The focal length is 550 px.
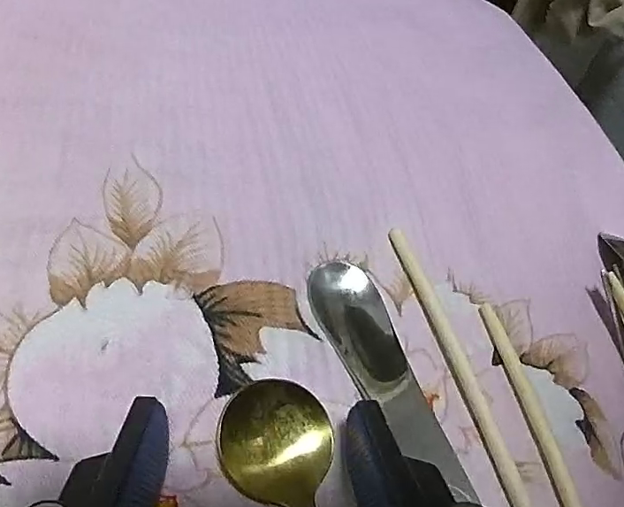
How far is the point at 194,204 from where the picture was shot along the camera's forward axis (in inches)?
6.28

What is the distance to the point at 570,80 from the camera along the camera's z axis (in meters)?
0.812

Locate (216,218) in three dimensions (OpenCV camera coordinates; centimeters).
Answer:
(-2.8, -1.0, 15.9)

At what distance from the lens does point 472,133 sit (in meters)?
0.234

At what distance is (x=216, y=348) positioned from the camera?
13.0 cm

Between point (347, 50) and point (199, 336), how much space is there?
0.169 meters

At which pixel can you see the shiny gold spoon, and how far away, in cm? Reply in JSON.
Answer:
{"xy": [276, 438], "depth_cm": 12.0}

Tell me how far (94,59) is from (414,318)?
150mm

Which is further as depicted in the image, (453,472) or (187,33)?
(187,33)

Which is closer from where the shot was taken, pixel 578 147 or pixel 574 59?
pixel 578 147

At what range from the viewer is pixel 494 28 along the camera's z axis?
333 millimetres

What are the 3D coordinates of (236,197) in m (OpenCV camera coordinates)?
(-0.023, -0.017, 0.166)

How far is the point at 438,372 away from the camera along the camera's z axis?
0.150m

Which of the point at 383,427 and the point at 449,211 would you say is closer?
the point at 383,427

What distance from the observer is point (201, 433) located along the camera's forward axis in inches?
4.65

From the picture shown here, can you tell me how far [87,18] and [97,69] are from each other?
4.0cm

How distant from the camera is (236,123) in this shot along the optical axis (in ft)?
0.617

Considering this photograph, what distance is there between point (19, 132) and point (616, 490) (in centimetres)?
22.3
